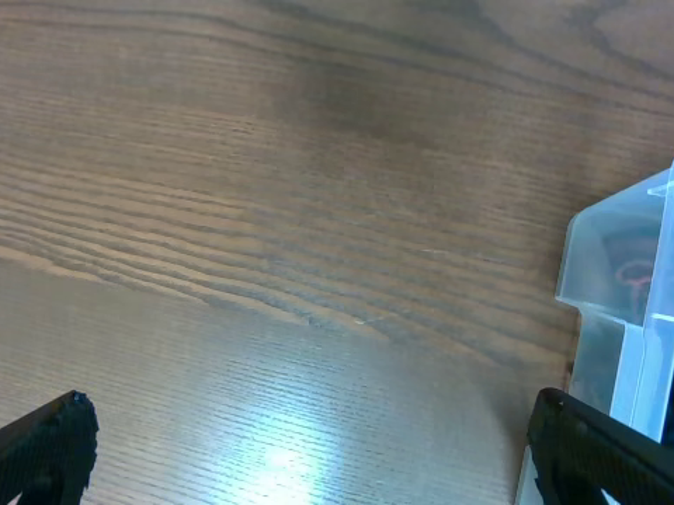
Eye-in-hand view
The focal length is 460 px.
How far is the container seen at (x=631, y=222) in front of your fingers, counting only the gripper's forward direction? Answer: about 150 mm
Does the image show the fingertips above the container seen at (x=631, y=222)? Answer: no
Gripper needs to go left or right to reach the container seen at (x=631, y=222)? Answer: right
